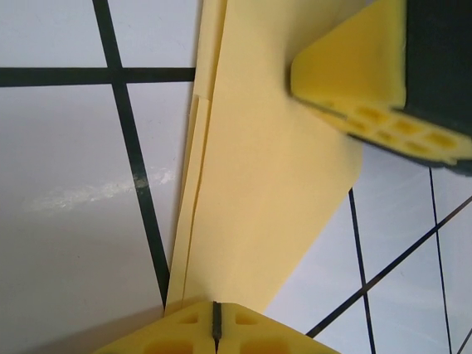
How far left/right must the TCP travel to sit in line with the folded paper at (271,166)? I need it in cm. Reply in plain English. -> The horizontal offset in the image from the tool tip to the folded paper at (271,166) is 1.9 centimeters to the right.
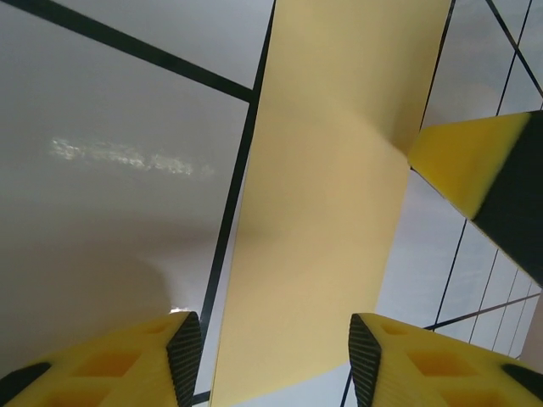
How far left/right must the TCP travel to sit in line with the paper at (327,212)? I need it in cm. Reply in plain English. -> The horizontal offset in the image from the tool tip to the paper at (327,212) is 2.1 centimeters to the right.
